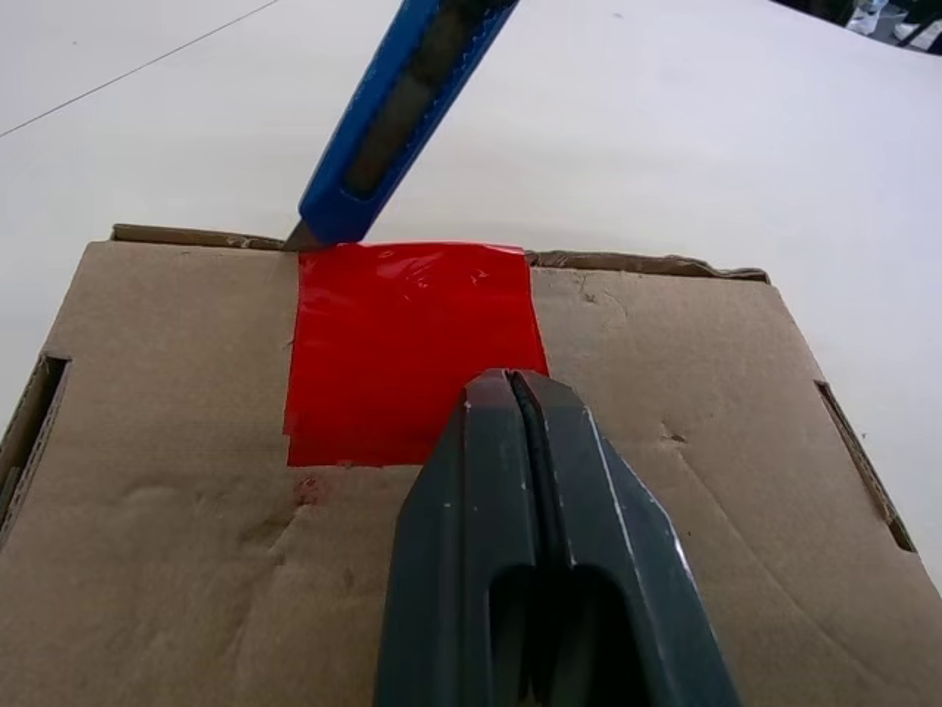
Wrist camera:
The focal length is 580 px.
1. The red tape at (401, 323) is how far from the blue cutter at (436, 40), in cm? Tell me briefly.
~5cm
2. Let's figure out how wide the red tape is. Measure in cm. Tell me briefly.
My estimate is 5cm.
